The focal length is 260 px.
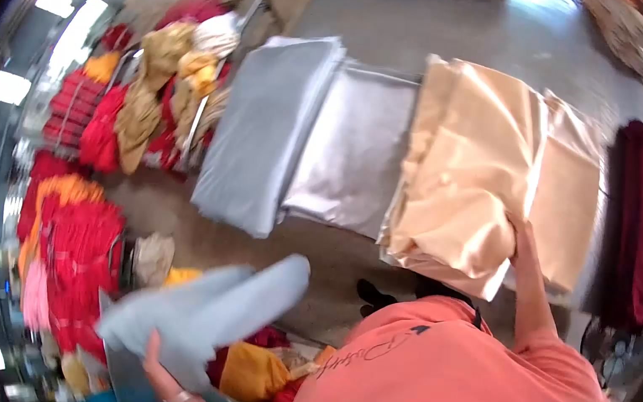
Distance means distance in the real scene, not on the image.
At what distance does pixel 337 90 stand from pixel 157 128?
137.2 cm

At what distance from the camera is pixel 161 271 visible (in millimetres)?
1540

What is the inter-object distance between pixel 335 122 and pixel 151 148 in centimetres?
145.0

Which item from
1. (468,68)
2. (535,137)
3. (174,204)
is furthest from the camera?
(174,204)

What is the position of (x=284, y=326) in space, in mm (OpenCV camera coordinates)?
(-204, 637, 1209)

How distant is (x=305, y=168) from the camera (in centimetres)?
62.5

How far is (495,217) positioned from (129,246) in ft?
7.142

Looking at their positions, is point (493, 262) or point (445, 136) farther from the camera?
point (445, 136)

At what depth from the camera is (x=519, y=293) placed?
1.101ft

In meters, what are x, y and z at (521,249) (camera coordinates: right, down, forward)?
(0.362, 0.080, 0.361)

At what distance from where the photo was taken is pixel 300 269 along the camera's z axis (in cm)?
63.0

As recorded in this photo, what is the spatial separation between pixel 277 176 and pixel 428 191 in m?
0.347

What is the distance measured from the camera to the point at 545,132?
437 mm

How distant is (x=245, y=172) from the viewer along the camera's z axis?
2.089 ft

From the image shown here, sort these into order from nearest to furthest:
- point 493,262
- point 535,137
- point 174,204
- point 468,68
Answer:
point 493,262 → point 535,137 → point 468,68 → point 174,204

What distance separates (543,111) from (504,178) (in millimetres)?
275

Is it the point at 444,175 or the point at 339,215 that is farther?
the point at 339,215

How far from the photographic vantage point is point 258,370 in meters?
0.971

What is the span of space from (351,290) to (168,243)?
131.7 cm

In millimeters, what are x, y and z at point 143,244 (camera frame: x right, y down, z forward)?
(-1290, 271, 1517)

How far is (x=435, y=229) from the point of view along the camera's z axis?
437mm

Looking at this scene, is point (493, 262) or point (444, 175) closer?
point (493, 262)

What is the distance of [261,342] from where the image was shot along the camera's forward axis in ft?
3.477
